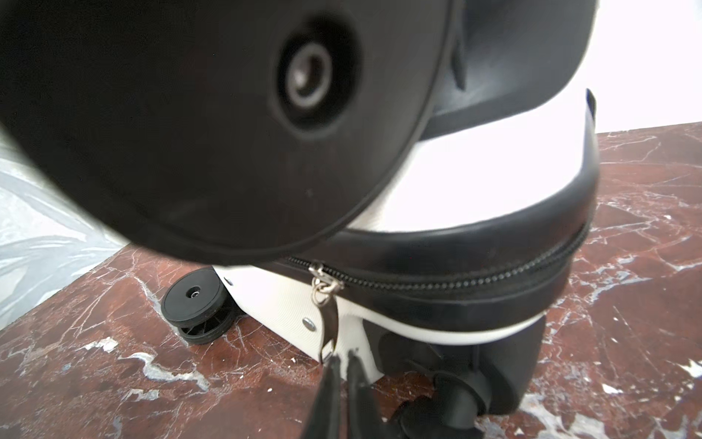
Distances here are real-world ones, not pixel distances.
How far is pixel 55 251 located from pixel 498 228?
0.661 m

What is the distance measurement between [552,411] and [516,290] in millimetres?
131

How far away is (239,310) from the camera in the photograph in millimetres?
255

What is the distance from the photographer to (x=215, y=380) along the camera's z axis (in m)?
0.205

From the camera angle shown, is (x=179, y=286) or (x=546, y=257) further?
(x=179, y=286)

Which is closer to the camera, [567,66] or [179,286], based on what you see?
[567,66]

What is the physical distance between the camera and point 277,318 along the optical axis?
6.54 inches

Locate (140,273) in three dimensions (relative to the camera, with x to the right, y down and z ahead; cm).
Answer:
(-32.5, 7.7, 37.0)

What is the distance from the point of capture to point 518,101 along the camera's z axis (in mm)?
65

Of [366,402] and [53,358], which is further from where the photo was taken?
[53,358]

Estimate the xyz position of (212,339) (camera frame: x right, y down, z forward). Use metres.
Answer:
(-0.135, 0.109, 0.236)

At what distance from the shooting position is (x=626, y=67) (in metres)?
0.421

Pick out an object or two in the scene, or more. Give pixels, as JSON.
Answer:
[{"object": "black zipper", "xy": [455, 286]}]

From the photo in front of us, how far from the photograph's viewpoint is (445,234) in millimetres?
67

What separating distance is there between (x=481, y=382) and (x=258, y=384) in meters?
0.165

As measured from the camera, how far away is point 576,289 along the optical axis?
0.213m

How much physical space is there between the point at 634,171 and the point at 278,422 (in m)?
0.469

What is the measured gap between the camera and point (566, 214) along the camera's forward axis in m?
0.071
